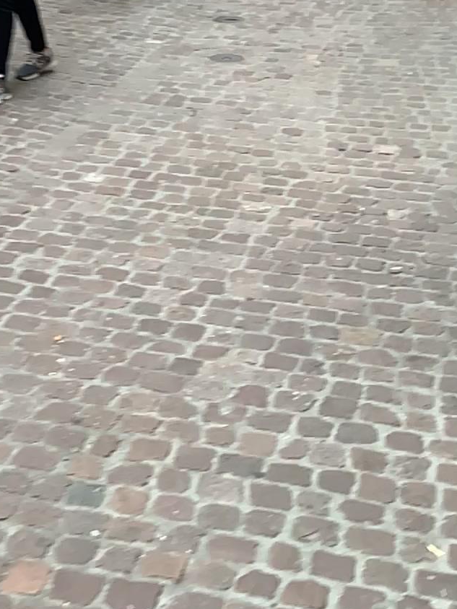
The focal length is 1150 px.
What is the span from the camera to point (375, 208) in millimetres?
4314

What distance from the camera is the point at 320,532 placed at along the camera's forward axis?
2.47m

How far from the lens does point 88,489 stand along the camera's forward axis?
8.40 ft

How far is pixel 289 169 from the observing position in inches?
183

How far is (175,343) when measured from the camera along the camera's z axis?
323cm

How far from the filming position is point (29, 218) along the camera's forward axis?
4.02m

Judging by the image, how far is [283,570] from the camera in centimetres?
234

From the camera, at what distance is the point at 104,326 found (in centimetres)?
330

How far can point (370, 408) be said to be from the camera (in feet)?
9.70
